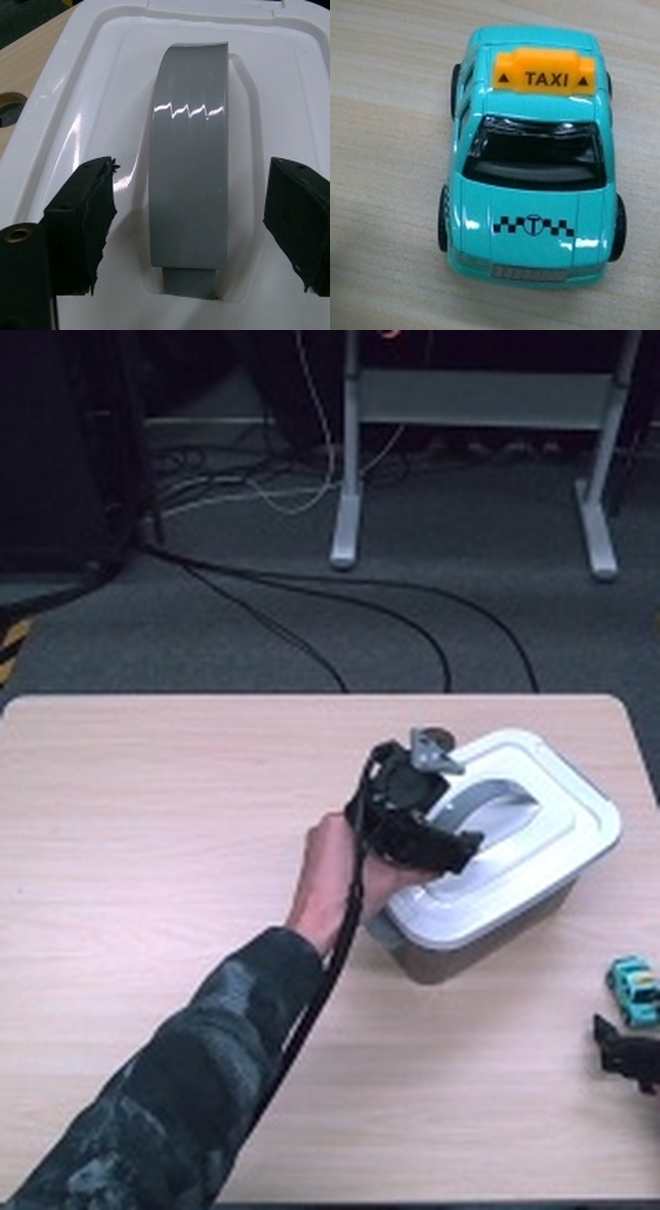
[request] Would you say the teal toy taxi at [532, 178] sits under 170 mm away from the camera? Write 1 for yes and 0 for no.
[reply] 1
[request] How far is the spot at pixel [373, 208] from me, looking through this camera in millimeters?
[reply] 105 mm
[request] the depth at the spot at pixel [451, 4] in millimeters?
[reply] 142 mm
